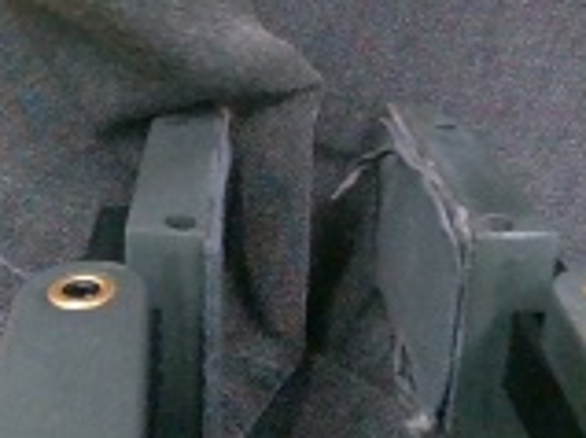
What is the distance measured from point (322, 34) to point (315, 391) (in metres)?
0.066

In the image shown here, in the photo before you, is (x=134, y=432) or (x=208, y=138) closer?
(x=134, y=432)

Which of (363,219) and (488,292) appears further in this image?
(363,219)

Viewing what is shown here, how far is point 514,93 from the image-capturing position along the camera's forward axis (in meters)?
0.140

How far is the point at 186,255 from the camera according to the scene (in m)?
0.079

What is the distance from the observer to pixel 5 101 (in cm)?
12.1

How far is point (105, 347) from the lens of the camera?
6.5cm

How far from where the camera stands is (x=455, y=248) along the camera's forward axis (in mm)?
82

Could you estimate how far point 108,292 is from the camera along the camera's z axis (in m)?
0.071

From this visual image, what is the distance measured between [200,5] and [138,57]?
0.011m

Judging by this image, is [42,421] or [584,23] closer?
[42,421]

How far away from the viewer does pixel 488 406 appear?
86mm

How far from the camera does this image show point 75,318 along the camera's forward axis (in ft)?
0.222

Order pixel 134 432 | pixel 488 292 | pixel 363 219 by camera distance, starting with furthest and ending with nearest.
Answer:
pixel 363 219
pixel 488 292
pixel 134 432

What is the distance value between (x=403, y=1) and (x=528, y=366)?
0.089 metres

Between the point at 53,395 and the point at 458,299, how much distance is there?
0.136 ft

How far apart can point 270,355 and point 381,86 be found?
0.173 ft

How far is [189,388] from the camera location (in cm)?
8.3

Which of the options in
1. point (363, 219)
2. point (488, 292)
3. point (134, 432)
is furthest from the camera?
point (363, 219)

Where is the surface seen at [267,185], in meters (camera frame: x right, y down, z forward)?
(-0.004, -0.005, 0.125)

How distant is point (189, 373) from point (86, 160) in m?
0.048

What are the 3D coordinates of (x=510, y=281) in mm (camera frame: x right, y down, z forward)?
(21, 6, 81)

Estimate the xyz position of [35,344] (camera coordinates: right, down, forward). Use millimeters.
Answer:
(-21, 10, 64)
